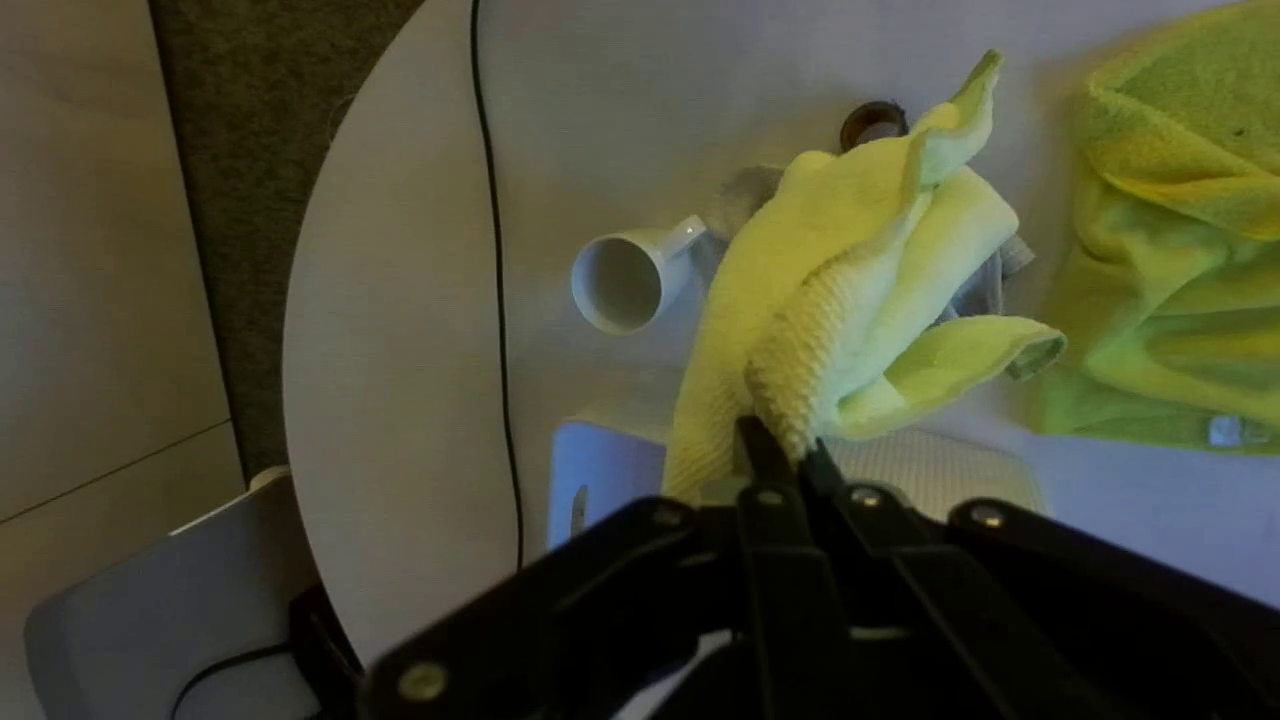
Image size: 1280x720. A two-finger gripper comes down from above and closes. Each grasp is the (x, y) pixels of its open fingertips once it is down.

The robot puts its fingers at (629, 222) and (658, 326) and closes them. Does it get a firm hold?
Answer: Yes

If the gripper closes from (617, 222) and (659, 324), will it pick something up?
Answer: Yes

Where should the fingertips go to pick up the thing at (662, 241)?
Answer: [[615, 224], [667, 315]]

